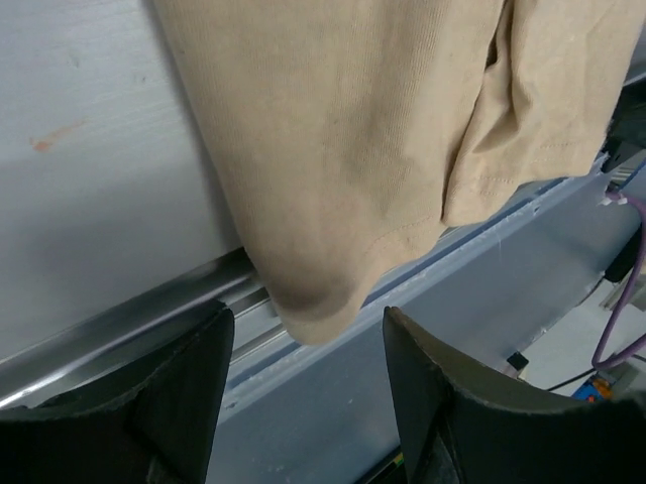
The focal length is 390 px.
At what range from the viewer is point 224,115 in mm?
102

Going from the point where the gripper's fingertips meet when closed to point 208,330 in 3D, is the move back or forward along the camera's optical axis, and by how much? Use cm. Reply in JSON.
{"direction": "back", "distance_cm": 3.0}

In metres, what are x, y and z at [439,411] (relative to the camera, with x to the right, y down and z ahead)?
(0.022, 0.033, 0.078)

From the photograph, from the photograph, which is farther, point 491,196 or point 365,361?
point 365,361

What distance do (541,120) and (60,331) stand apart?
0.663 ft

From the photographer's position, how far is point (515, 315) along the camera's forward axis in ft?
1.667

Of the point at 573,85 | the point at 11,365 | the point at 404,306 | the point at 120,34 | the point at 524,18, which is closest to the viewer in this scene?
the point at 120,34

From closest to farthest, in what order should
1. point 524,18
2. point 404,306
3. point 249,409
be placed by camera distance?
point 524,18
point 249,409
point 404,306

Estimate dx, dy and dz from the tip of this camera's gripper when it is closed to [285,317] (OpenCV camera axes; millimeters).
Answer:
(-10, 5, 13)

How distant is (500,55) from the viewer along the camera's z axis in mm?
148

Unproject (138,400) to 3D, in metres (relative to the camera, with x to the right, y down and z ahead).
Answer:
(-0.035, 0.029, 0.072)

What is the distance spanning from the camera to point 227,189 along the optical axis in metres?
0.116

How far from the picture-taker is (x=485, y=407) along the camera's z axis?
57 millimetres

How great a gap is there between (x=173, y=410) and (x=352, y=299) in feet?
0.309

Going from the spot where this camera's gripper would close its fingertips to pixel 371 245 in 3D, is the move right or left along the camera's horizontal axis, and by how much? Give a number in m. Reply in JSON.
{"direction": "right", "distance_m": 0.026}

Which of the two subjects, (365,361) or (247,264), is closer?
(247,264)

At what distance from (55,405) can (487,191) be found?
7.20 inches

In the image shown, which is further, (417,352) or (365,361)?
(365,361)

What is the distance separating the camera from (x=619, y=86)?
7.66 inches

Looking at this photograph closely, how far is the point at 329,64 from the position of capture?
112mm

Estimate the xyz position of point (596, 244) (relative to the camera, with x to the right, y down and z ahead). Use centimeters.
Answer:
(37.3, -0.1, 54.5)

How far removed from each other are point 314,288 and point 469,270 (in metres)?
0.171

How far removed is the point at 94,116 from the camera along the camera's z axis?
0.085 metres

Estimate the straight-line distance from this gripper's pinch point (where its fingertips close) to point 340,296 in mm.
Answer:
21

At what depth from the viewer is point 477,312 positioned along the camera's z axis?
379 mm
